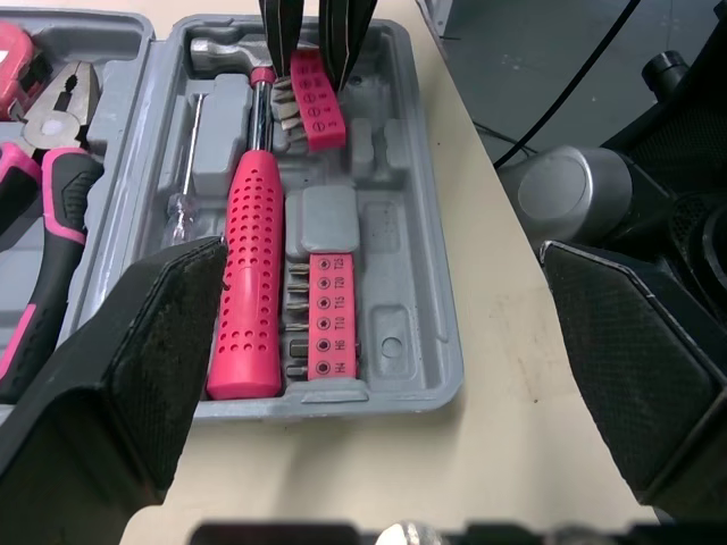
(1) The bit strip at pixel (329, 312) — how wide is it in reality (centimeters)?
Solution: Somewhere near 1.6 centimeters.
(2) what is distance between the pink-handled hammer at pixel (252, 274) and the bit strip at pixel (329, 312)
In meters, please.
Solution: Roughly 0.030 meters in a straight line.
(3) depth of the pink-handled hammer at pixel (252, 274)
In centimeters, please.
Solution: The pink-handled hammer at pixel (252, 274) sits about 15.6 centimeters away.
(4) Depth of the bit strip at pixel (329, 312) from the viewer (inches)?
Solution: 6.1 inches, roughly.
